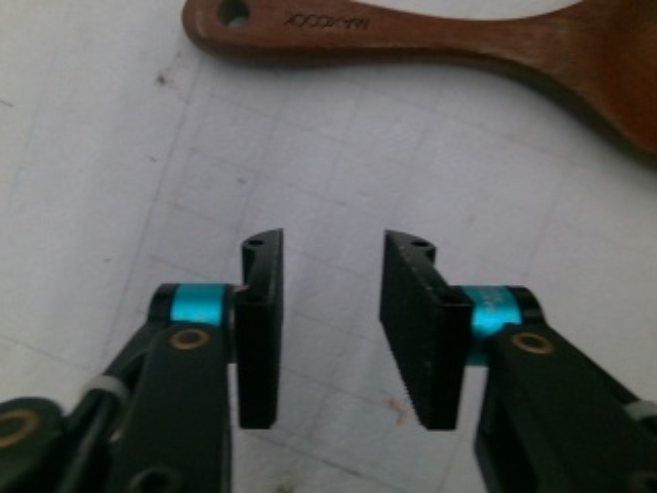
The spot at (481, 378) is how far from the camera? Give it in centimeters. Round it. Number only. 15
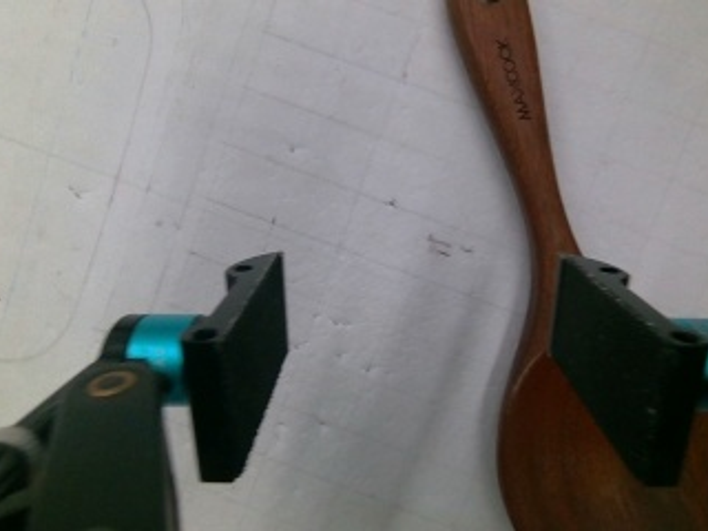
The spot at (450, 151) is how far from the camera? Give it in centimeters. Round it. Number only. 16
